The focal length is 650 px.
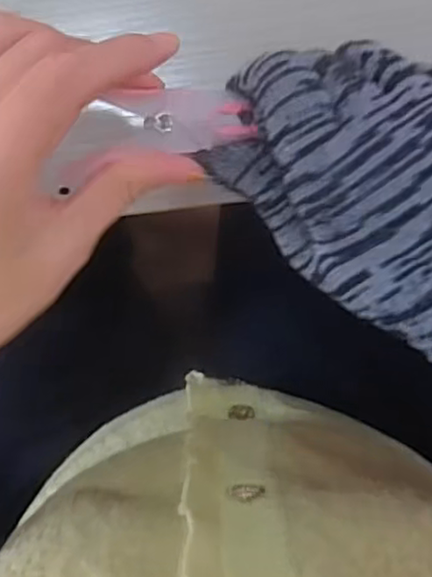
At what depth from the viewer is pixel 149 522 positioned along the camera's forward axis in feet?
0.90

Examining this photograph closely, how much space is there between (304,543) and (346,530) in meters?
0.02

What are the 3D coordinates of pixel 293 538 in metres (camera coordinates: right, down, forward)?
(0.027, 0.092, 0.258)

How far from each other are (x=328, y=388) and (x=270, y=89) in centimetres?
27.0

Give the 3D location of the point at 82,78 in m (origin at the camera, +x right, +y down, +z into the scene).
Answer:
(-0.040, -0.063, 0.188)

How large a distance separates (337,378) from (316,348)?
0.02 meters

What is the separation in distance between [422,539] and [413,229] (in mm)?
112

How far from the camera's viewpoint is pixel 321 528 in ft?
0.86

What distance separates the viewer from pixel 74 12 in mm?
278

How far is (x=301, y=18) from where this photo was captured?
297 millimetres

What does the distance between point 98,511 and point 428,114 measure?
203 millimetres

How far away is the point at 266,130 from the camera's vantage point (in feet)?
0.74

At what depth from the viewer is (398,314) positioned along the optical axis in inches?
9.68

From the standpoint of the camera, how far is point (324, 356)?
0.45 m

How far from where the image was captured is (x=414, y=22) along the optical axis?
296 mm

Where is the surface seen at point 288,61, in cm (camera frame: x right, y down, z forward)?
(2.4, -7.7, 21.9)

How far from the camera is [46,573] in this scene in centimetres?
24.8

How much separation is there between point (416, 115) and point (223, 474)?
17.4 cm
